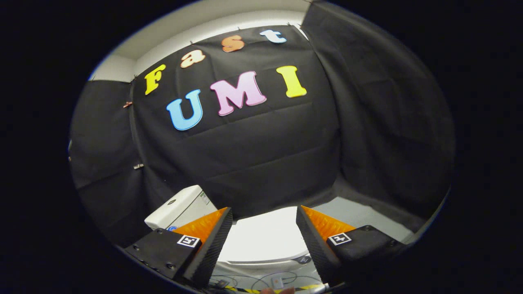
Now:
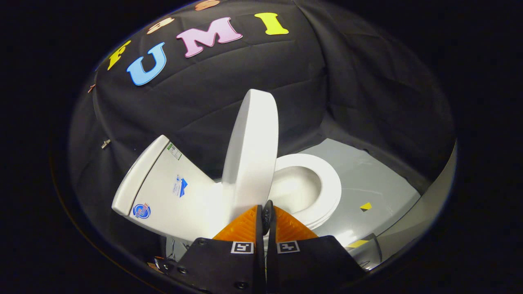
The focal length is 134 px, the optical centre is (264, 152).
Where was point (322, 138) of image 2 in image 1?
[332, 197]
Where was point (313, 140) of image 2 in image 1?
[324, 199]
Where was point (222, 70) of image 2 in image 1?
[249, 135]
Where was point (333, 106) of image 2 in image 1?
[344, 167]
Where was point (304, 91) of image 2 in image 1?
[318, 155]
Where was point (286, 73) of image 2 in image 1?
[303, 139]
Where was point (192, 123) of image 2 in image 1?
[219, 176]
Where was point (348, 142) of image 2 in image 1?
[355, 199]
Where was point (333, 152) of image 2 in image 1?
[340, 208]
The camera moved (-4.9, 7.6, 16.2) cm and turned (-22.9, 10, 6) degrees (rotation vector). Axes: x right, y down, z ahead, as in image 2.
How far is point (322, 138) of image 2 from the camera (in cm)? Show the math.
In image 1: (332, 197)
Lens distortion: too large to triangulate
Estimated depth: about 103.3 cm
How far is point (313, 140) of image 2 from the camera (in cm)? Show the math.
In image 1: (324, 199)
Lens distortion: too large to triangulate
Estimated depth: about 105.3 cm
